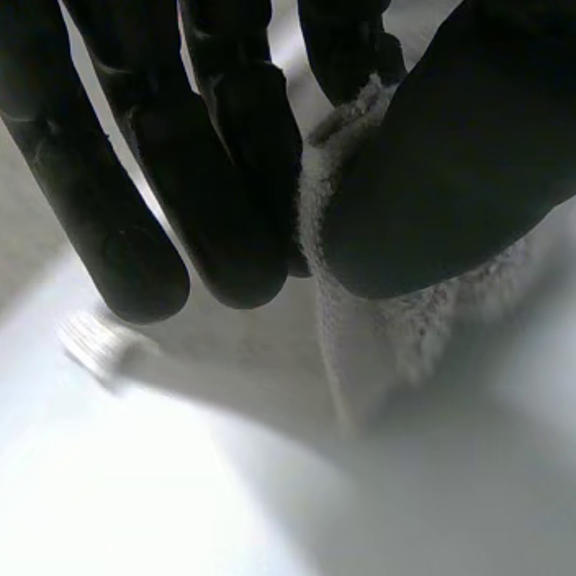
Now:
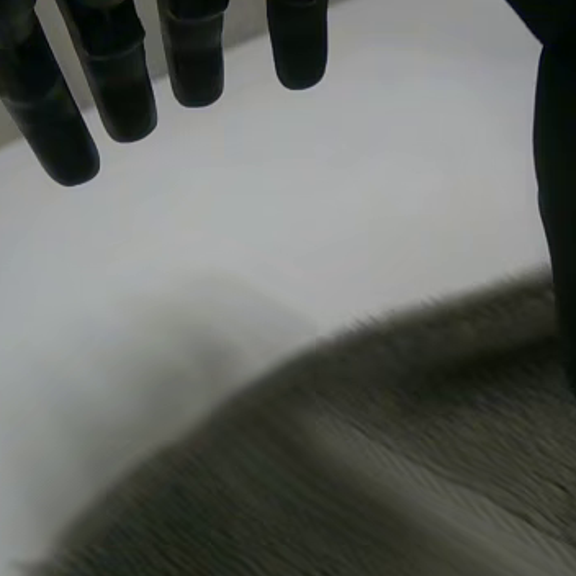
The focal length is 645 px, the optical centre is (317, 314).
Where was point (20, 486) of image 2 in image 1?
[242, 338]
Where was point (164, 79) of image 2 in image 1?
[268, 46]
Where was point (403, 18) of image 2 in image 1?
out of view
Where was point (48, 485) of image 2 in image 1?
[259, 331]
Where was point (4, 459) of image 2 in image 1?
[228, 328]
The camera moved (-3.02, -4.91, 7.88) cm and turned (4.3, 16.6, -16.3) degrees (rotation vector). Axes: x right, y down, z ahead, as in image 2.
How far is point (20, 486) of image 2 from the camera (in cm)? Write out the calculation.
In image 1: (242, 338)
Lens distortion: small
Without the rotation = (242, 338) rotated by (-4.3, -16.6, 16.3) degrees = (30, 338)
Disparity in y = 338 - 486 = -148 px
Pixels from centre = 338 - 314 = 24 px
Depth = (focal length * move down - pixels from centre * move ahead) / disparity = (645 * (-4.91) - 24 * 7.88) / (-148) = (-3166.95 - 189.12) / (-148) = -3356.07 / (-148) = 22.7 cm
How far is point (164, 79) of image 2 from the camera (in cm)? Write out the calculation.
In image 1: (268, 46)
Lens distortion: small
Without the rotation = (268, 46) rotated by (-4.3, -16.6, 16.3) degrees = (152, 60)
Disparity in y = 60 - 79 = -19 px
Pixels from centre = 60 - 314 = -254 px
Depth = (focal length * move down - pixels from centre * move ahead) / disparity = (645 * (-4.91) - (-254) * 7.88) / (-19) = (-3166.95 - (-2001.52)) / (-19) = -1165.43 / (-19) = 61.3 cm
